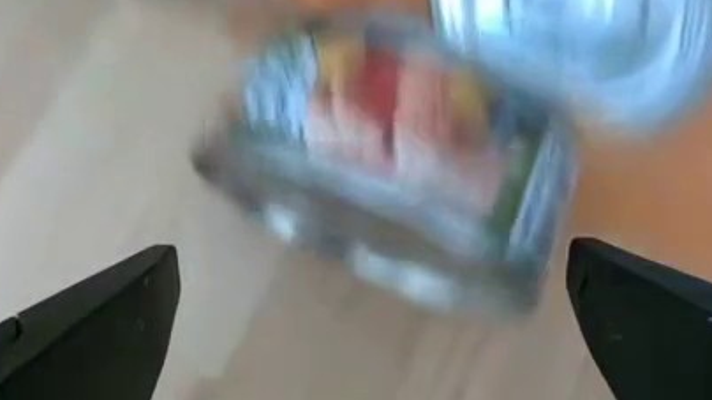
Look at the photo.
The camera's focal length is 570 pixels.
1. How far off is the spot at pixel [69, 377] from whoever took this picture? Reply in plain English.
Measured from the camera, the spot at pixel [69, 377] is 2.7in away.
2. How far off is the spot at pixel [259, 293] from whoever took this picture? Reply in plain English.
Measured from the camera, the spot at pixel [259, 293] is 6.7in away.
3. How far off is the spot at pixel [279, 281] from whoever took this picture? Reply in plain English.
Measured from the camera, the spot at pixel [279, 281] is 6.8in away.
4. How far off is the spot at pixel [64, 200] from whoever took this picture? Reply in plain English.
Measured from the camera, the spot at pixel [64, 200] is 6.8in away.
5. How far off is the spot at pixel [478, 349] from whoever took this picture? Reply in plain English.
Measured from the camera, the spot at pixel [478, 349] is 6.8in away.
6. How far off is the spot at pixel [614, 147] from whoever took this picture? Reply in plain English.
Measured from the camera, the spot at pixel [614, 147] is 7.4in away.
